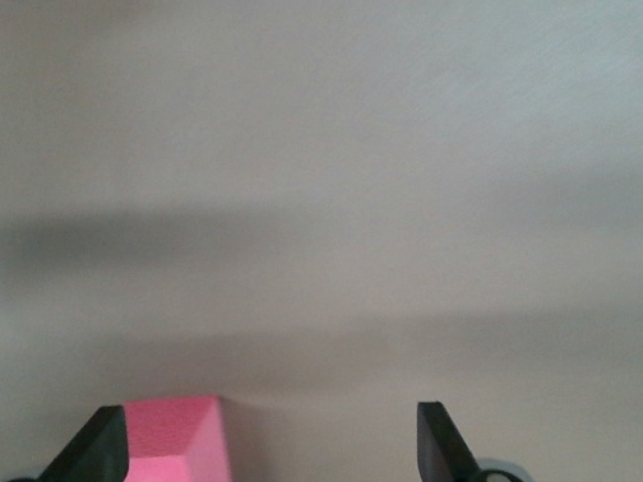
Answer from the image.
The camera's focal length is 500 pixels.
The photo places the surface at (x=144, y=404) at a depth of 0.28 m.
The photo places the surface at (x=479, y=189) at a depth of 0.26 m.
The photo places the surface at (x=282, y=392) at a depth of 0.29 m.
